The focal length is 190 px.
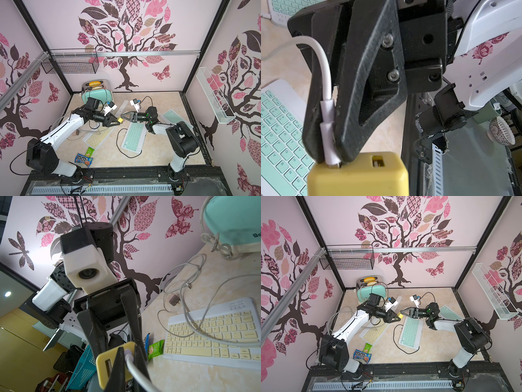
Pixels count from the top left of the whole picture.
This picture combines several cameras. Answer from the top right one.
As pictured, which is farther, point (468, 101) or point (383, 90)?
point (468, 101)

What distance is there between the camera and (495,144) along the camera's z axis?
86.0cm

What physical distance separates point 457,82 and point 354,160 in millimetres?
432

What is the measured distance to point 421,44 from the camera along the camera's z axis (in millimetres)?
131

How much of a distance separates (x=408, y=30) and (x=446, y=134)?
1.825 feet

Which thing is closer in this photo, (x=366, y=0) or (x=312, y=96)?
(x=312, y=96)

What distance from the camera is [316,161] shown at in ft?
0.238

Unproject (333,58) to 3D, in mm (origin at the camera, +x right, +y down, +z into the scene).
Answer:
(-28, -18, 91)

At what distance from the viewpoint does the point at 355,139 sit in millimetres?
76

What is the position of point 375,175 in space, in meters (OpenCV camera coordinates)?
(-0.006, 0.027, 0.069)

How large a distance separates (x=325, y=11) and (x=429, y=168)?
1.531 feet

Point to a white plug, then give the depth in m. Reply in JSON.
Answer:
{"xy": [328, 133], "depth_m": 0.071}

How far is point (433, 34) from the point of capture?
12.8 centimetres

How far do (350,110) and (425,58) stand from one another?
0.080m

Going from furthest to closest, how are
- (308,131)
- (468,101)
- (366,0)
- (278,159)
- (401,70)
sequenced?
1. (468,101)
2. (278,159)
3. (401,70)
4. (366,0)
5. (308,131)

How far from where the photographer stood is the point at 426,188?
0.457 m

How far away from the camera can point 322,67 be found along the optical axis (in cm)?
7.9

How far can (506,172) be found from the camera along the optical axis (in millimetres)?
798
